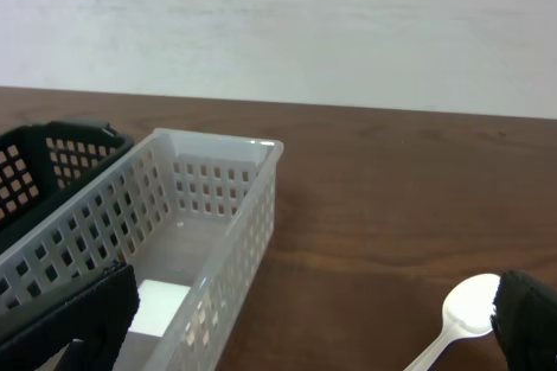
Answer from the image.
Relative to the spoon at column 467, row 305, is a rightward gripper move in the camera view a move toward or away from it?
(A) toward
(B) away from
(A)

A puck slides from the black basket at column 6, row 183 horizontally toward the left border of the image. Will it go over the image's central vertical line?
(A) yes
(B) no
(B)

